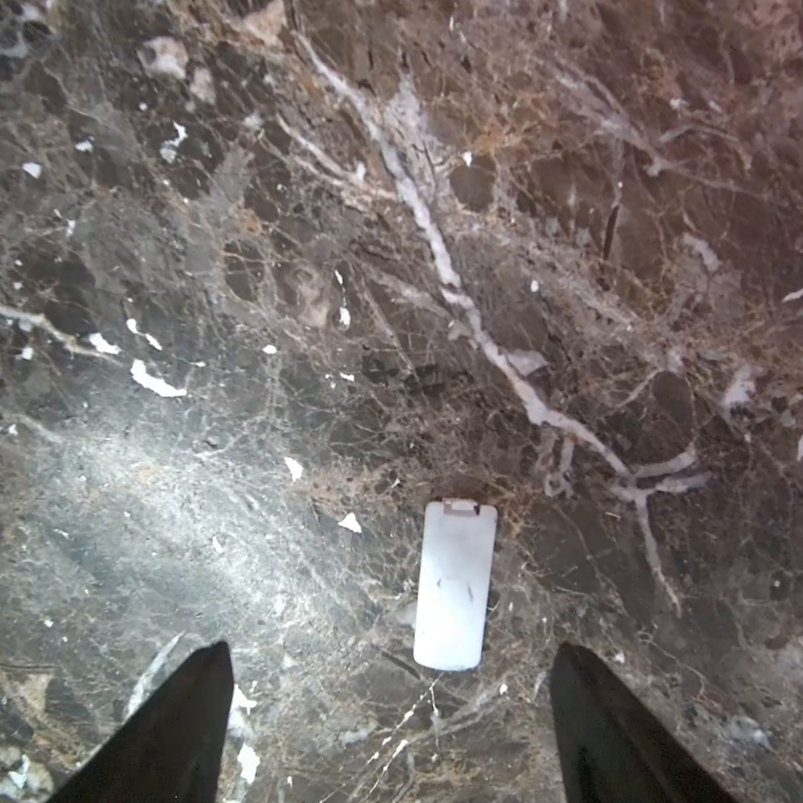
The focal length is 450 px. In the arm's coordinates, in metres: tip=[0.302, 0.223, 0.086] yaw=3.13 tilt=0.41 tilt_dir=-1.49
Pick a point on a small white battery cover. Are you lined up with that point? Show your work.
Small white battery cover: at (454, 559)
Where the gripper would land: (391, 549)
Offset right in the picture ≈ 0.022 m
Offset up in the picture ≈ -0.001 m
Picture right, in the arm's axes = (cos(yaw), sin(yaw)) = (cos(3.13), sin(3.13)) = (-1.000, 0.012)
Picture up, in the arm's axes = (-sin(yaw), cos(yaw)) = (-0.012, -1.000)
Move = offset right × picture right + offset up × picture up = 0.022 × (-1.000, 0.012) + (-0.001) × (-0.012, -1.000) = (-0.022, 0.001) m
Goal = tip + move = (0.302, 0.223) + (-0.022, 0.001) = (0.280, 0.224) m
Distance to move = √((-0.022)² + 0.001²) = 0.022 m
Lined up (within 0.02 m)? 0.022 ≥ 0.02, so no
